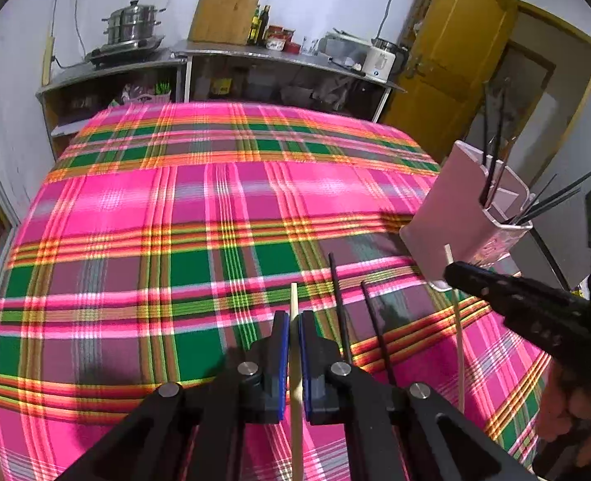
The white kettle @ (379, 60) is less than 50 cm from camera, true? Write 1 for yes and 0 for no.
0

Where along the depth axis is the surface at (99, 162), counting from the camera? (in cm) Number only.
26.1

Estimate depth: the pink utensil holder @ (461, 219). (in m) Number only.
0.219

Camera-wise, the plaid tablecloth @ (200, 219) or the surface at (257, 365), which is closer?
surface at (257, 365)

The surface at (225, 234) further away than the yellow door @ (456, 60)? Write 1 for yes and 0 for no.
0

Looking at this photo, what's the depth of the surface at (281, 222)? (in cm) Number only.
26.5

